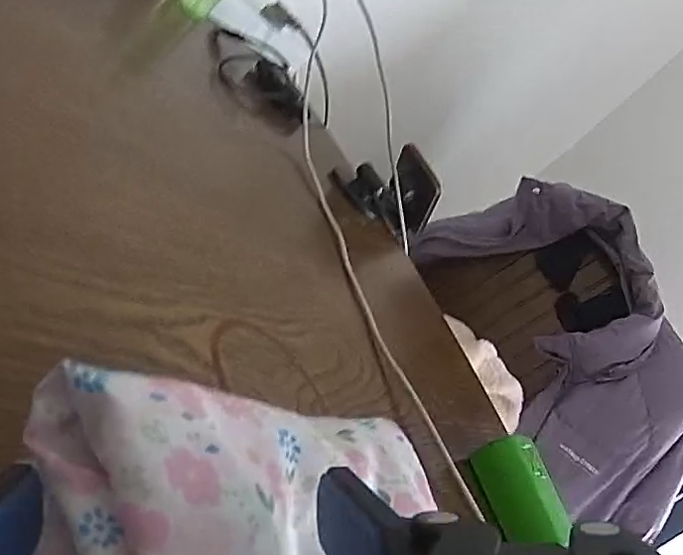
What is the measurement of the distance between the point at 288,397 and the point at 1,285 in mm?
152

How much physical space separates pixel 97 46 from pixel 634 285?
805 mm

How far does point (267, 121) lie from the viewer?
2.012 ft

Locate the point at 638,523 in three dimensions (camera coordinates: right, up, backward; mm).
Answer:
(412, -317, -898)

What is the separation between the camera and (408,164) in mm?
715

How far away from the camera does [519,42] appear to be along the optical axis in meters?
1.136

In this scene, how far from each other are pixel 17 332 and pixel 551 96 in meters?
1.229

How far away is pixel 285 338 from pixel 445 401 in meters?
0.191

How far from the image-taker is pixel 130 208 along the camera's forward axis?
325mm

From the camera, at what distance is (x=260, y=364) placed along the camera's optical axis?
1.096ft

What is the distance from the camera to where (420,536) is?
104mm

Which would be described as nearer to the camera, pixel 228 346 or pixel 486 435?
pixel 228 346

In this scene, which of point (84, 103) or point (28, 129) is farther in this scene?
point (84, 103)

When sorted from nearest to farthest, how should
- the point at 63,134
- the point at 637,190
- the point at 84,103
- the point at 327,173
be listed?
the point at 63,134, the point at 84,103, the point at 327,173, the point at 637,190

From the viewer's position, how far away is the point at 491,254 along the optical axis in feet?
3.569

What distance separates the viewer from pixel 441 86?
1.142 metres

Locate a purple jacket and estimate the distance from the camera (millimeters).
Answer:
[598, 343], 953 millimeters

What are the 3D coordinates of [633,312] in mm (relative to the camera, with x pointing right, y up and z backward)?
(412, -44, -976)
